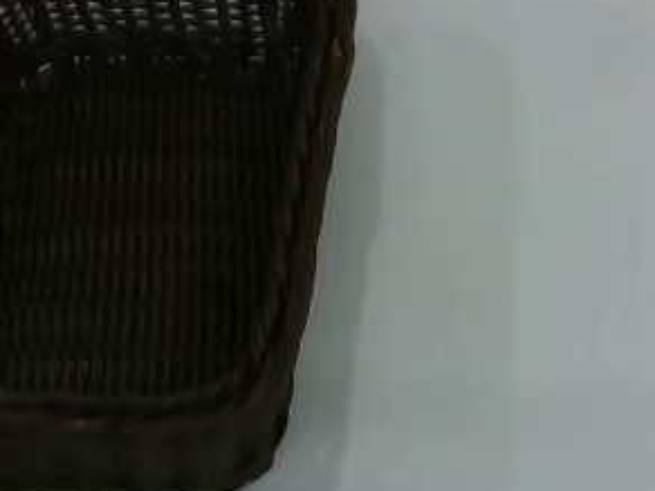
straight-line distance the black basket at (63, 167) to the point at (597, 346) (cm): 26.0
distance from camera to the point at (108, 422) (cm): 45.1
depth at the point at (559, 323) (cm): 56.2
